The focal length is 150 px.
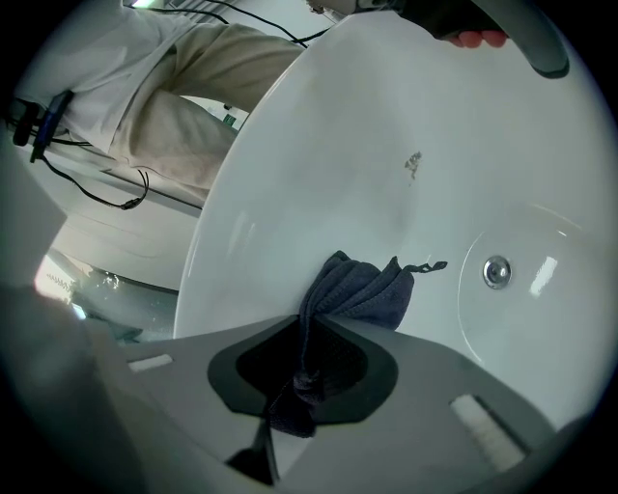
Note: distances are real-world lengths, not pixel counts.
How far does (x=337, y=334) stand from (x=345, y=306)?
0.126 ft

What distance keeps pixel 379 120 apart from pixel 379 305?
0.206 metres

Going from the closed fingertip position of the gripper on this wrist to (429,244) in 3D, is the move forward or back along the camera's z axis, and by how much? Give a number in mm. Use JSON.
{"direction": "forward", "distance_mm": 99}

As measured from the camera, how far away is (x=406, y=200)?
0.184m

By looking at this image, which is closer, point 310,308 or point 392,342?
point 392,342

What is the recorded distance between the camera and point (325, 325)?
8.4 cm

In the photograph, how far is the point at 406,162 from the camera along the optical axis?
0.536ft

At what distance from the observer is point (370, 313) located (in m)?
0.110

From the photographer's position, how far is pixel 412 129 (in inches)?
5.56

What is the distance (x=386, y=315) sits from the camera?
0.113 m

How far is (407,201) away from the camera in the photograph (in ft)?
0.605

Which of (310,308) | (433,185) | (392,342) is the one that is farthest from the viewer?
(433,185)

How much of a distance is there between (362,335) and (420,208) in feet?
0.699

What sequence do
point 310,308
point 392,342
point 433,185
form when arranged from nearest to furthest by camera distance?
point 392,342 < point 310,308 < point 433,185

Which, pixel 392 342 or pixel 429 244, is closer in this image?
pixel 392 342

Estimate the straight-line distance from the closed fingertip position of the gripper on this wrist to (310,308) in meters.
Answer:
0.009

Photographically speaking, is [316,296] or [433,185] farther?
[433,185]

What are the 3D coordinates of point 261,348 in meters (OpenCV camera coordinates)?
(-0.024, 0.052, 0.062)

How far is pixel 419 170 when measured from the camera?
16.8cm

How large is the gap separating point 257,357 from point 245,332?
0.018m

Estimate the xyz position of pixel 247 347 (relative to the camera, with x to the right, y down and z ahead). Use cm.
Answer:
(-3.0, 4.9, 5.8)

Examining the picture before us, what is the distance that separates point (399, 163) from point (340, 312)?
198mm

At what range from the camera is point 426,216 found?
19.2 centimetres

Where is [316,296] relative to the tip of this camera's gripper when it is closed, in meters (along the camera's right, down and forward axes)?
(0.012, -0.012, 0.006)

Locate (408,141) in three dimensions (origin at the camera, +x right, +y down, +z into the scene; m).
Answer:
(0.135, -0.140, 0.150)

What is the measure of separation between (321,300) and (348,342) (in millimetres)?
47
